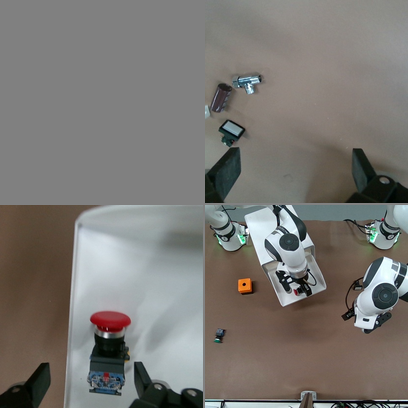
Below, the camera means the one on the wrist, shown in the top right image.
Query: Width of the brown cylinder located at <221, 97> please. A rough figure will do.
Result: 3cm.
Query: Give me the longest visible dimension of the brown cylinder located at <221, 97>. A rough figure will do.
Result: 7cm.
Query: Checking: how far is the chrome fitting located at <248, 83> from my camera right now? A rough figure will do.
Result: 39cm.
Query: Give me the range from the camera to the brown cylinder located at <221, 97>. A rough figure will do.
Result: 41cm.
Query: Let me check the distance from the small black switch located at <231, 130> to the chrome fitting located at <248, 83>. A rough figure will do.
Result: 12cm.
